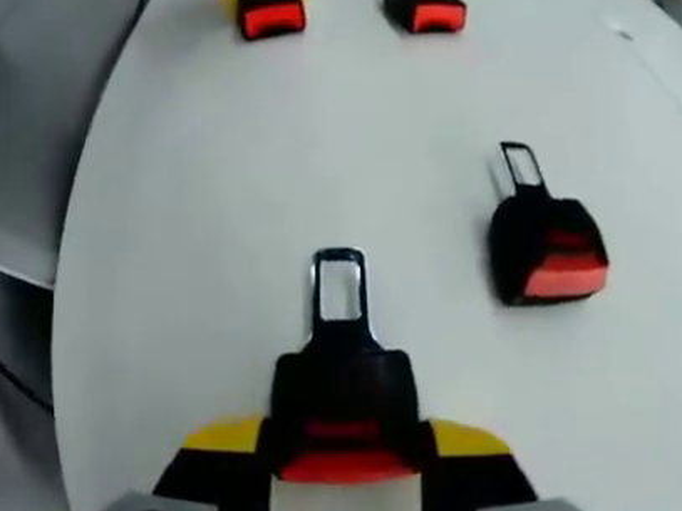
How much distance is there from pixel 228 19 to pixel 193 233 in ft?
0.75

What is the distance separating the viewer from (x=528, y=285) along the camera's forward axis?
0.13 meters

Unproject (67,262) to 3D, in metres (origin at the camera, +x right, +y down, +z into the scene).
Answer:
(-0.154, 0.002, 0.157)

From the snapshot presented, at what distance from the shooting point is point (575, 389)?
0.422 feet

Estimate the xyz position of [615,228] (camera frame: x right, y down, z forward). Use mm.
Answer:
(163, -18, 164)

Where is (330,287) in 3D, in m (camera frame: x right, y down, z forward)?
(-0.004, 0.014, 0.151)

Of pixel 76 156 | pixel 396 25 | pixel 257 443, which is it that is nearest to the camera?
pixel 257 443

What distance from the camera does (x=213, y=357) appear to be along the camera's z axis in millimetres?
138

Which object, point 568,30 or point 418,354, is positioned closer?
point 418,354

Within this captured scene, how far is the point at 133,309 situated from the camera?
14.6 cm

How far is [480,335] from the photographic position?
14.1 cm

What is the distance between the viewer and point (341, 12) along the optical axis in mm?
255

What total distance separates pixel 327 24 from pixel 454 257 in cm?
21.8

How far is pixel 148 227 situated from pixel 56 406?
10.9 cm

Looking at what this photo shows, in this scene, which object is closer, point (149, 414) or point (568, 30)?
point (149, 414)

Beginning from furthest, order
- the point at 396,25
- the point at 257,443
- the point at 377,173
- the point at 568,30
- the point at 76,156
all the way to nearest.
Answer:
the point at 568,30, the point at 396,25, the point at 76,156, the point at 377,173, the point at 257,443

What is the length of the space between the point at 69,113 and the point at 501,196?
12.64 inches

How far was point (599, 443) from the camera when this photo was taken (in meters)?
0.12

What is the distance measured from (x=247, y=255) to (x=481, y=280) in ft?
0.35

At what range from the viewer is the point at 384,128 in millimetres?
190

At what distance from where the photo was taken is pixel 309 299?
0.488ft

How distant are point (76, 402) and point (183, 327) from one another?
0.07 m

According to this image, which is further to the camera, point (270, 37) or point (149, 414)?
point (270, 37)
